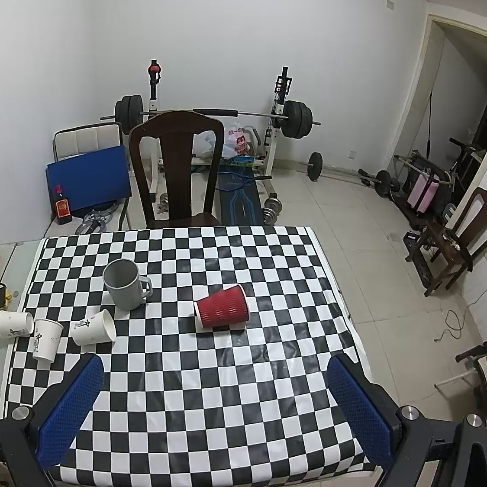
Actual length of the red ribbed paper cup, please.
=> Maybe 105 millimeters.
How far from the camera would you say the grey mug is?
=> Close to 533 millimeters.
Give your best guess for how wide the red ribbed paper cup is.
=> About 72 millimeters across.
